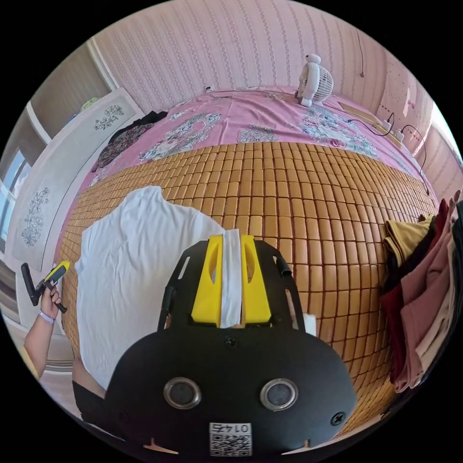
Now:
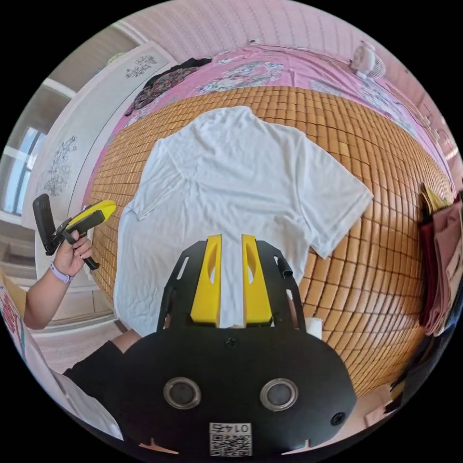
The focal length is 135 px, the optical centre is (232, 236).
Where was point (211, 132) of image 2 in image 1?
[133, 218]
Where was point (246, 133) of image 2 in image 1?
[157, 222]
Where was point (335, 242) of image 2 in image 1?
hidden
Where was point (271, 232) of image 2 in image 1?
hidden
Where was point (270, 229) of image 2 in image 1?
hidden
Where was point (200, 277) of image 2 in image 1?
moved
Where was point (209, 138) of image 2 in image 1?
[130, 226]
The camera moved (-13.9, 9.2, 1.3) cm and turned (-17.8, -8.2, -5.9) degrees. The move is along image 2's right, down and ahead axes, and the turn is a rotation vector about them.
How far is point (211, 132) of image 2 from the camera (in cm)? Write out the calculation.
Same point in image 1: (133, 218)
Lens distortion: too large to triangulate
Estimated depth: about 25.9 cm
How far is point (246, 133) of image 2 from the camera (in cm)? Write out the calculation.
Same point in image 1: (157, 222)
Lens distortion: too large to triangulate
Estimated depth: about 23.2 cm
